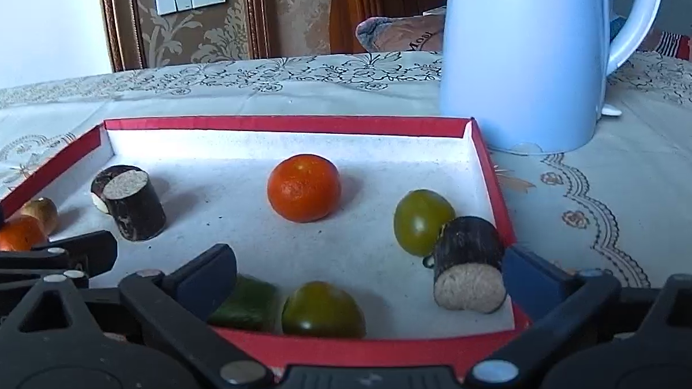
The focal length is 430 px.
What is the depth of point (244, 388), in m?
0.053
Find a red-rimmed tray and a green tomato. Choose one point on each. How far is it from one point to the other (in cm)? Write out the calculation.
Red-rimmed tray: pixel (290, 125), depth: about 31.7 cm
Green tomato: pixel (322, 310), depth: about 15.7 cm
Gap in the image plane: about 8.7 cm
Depth gap = 31.7 - 15.7 = 16.0 cm
Straight-line distance = sqrt(gap in the image plane^2 + depth gap^2) = sqrt(8.7^2 + 16.0^2) = 18.2 cm
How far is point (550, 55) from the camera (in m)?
0.307
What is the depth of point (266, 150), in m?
0.323
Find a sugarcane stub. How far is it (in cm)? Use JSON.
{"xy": [469, 269], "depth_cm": 17.4}
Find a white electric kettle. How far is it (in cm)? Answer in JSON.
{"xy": [527, 10], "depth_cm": 30.0}
